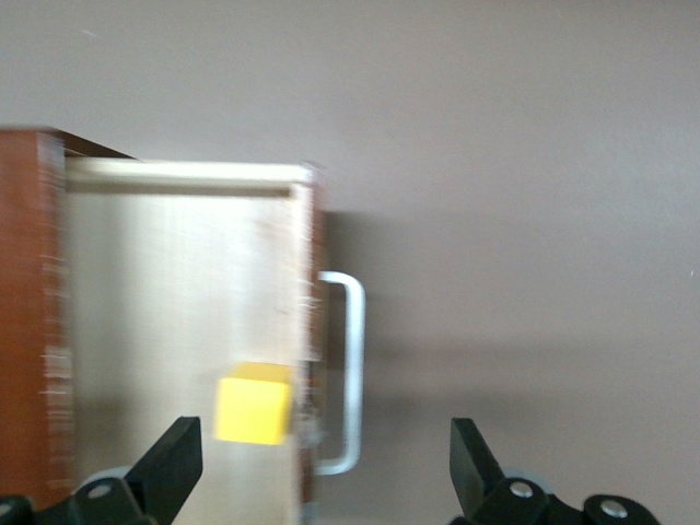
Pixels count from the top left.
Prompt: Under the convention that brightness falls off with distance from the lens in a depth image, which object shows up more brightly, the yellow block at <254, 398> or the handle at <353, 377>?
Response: The yellow block.

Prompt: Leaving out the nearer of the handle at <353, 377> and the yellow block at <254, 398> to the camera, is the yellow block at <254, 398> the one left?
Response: No.

